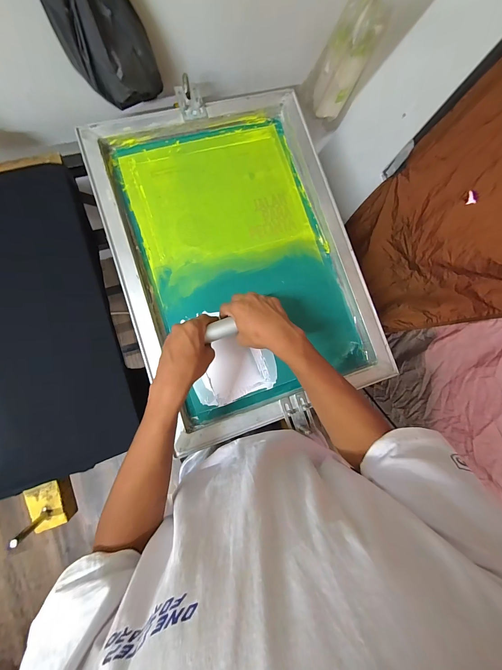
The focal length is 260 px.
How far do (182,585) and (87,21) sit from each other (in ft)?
2.455

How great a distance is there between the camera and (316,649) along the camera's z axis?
0.485 feet

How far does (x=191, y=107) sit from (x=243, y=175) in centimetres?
16.8

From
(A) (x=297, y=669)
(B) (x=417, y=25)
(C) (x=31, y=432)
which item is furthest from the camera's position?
(B) (x=417, y=25)

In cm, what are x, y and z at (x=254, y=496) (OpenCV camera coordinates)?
(0.4, 17.3, 27.6)

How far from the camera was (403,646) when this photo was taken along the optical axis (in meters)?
0.147

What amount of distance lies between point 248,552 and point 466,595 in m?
0.152

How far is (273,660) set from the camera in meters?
0.147

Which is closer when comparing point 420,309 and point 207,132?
point 207,132

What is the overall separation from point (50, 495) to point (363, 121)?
113.0cm

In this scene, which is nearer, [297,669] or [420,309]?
[297,669]

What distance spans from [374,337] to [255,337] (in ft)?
0.977

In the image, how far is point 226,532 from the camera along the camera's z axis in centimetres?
24.3

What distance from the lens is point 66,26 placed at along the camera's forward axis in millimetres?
416

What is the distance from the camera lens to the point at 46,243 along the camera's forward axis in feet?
1.647

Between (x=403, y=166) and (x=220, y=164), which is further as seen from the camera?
(x=403, y=166)

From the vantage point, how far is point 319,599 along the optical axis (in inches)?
6.75

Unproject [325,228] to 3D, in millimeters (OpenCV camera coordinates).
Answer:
(162, -233, 562)

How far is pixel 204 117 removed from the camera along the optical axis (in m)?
0.544

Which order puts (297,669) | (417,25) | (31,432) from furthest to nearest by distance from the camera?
(417,25) → (31,432) → (297,669)

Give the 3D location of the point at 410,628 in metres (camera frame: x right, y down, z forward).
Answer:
(0.096, 0.176, 0.154)

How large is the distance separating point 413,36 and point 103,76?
61.9 centimetres

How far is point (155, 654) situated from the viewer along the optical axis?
16.4cm
